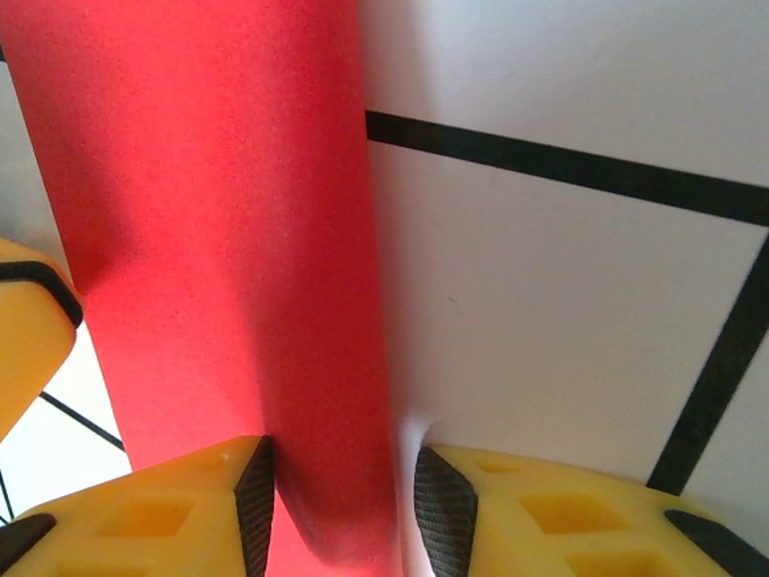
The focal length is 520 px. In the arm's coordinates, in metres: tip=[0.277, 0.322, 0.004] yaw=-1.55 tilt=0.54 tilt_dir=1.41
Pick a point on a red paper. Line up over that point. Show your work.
Red paper: pixel (184, 72)
Where the gripper would land: (356, 459)
Gap right in the image ~ -0.024 m
Gap up in the image ~ 0.066 m
Image right, in the arm's axes = (cos(yaw), sin(yaw)) = (cos(-1.55), sin(-1.55)) = (0.021, -1.000)
Image up, in the arm's axes = (-sin(yaw), cos(yaw)) = (1.000, 0.021)
Move = gap right * image right + gap up * image up = -0.024 * (0.021, -1.000) + 0.066 * (1.000, 0.021) = (0.065, 0.025) m
New position = tip + move = (0.277, 0.322) + (0.065, 0.025) = (0.342, 0.347) m
Length of the move = sqrt(0.065**2 + 0.025**2) = 0.070 m
Lined up already (within 0.02 m)? 0.070 >= 0.02, so no
